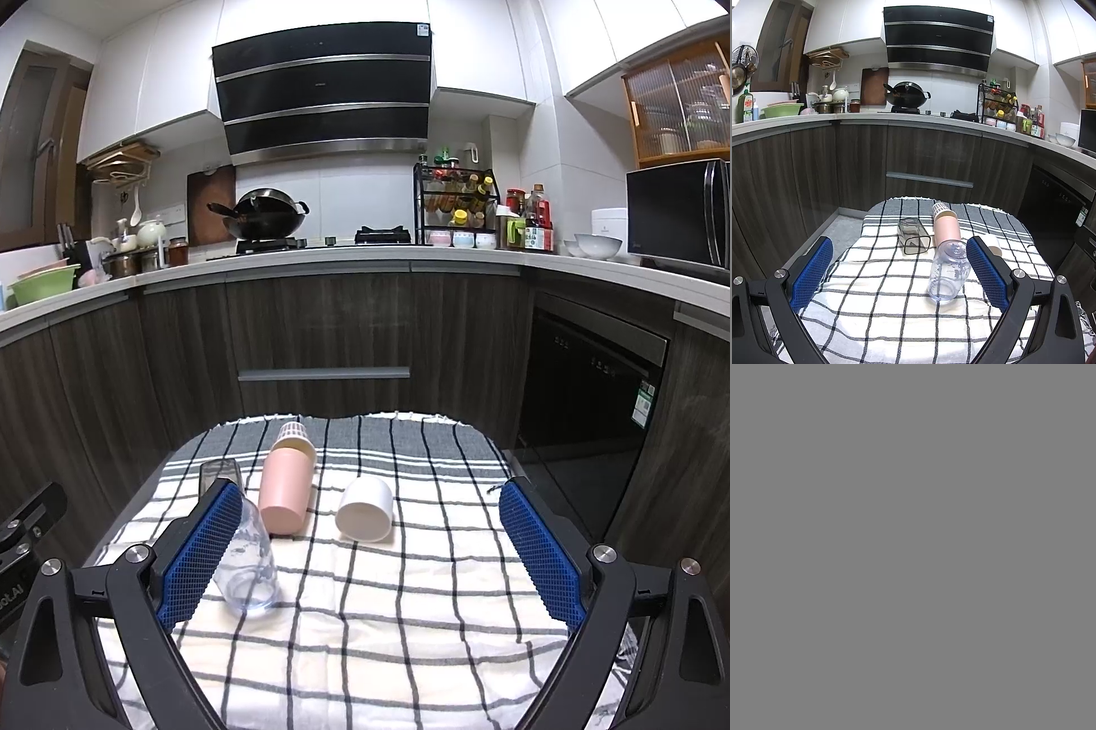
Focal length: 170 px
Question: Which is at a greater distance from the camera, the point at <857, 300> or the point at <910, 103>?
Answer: the point at <910, 103>

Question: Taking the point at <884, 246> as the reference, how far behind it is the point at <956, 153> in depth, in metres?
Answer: 0.633 meters

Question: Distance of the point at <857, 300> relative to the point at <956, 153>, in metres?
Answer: 0.972 meters

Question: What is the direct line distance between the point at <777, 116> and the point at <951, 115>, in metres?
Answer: 1.237 meters

